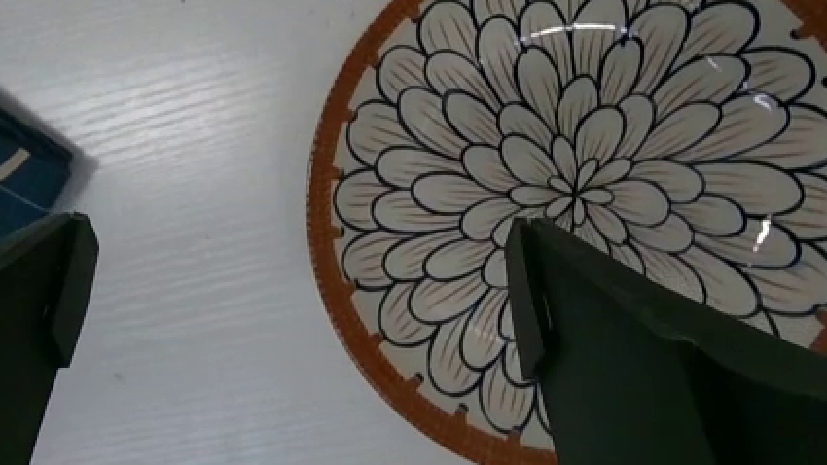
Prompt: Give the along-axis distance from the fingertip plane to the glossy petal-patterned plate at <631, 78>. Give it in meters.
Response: 0.121 m

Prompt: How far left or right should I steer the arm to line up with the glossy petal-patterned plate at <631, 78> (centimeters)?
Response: 12.0 cm right

